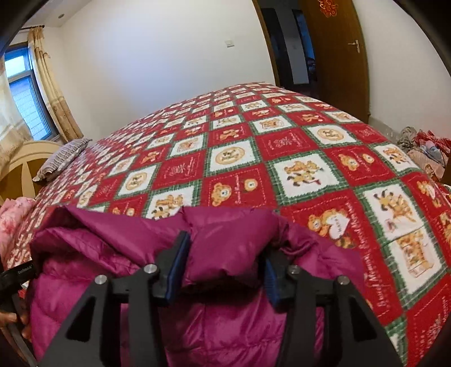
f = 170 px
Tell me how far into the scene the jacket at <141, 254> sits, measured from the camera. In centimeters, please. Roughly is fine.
approx. 12cm

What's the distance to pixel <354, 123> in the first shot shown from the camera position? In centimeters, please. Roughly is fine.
approx. 27cm

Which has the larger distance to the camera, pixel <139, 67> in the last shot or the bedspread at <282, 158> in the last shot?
pixel <139, 67> in the last shot

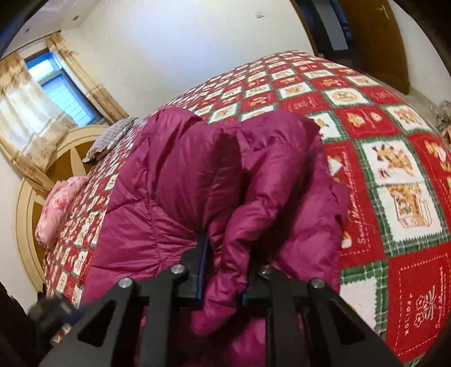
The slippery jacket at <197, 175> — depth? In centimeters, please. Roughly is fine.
approx. 9cm

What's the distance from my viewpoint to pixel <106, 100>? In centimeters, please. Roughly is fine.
approx. 145cm

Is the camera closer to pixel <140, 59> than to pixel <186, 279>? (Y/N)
N

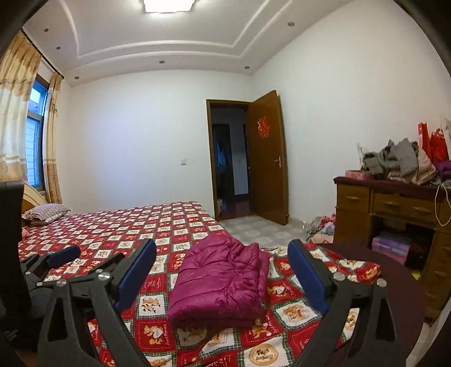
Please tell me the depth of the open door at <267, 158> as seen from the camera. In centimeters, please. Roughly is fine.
approx. 248cm

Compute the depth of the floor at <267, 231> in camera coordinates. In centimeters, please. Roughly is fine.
approx. 219cm

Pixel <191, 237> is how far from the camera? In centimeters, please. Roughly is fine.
approx. 79cm

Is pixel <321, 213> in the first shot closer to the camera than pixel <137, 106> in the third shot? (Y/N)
Y

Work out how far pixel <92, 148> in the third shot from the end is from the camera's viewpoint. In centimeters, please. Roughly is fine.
approx. 98cm

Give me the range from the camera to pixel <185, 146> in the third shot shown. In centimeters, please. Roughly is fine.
approx. 246cm

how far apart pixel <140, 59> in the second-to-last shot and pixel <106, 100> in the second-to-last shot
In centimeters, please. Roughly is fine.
approx. 65cm

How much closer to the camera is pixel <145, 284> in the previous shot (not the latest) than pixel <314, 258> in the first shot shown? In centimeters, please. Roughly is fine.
4cm

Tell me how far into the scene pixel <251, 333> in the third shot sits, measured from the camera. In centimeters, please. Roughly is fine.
approx. 24cm

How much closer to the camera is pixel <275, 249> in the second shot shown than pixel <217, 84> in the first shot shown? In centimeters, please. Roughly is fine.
156cm

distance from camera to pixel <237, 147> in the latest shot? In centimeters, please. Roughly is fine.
approx. 440cm

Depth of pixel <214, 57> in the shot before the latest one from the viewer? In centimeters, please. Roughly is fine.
approx. 149cm

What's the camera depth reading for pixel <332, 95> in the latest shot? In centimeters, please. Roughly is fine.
approx. 125cm

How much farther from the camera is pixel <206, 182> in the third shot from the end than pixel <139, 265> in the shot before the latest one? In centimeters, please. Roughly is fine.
14cm

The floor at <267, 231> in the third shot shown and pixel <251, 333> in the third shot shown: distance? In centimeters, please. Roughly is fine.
approx. 205cm

